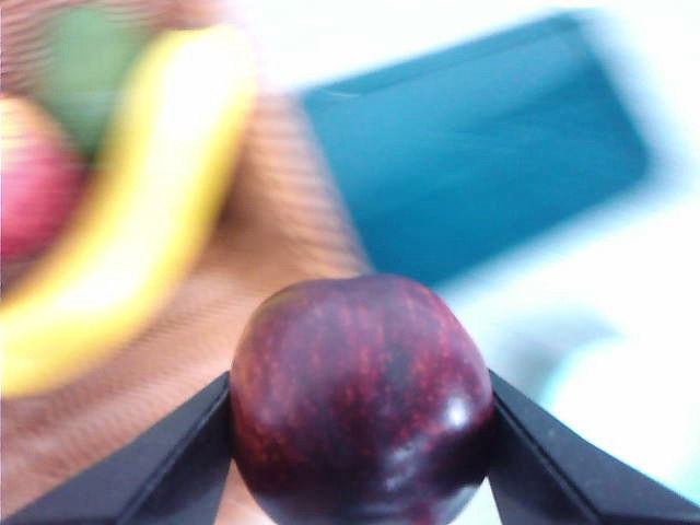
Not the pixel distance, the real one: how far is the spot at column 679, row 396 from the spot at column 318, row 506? 0.342 m
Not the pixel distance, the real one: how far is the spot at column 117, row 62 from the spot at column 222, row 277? 0.118 m
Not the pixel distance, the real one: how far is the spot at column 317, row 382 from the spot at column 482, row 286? 0.252 m
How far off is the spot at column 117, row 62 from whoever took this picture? 0.239 m
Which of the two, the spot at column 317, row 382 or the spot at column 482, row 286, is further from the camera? the spot at column 482, row 286
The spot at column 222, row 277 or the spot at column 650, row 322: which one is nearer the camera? the spot at column 222, row 277
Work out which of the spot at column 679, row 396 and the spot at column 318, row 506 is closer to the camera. the spot at column 318, row 506
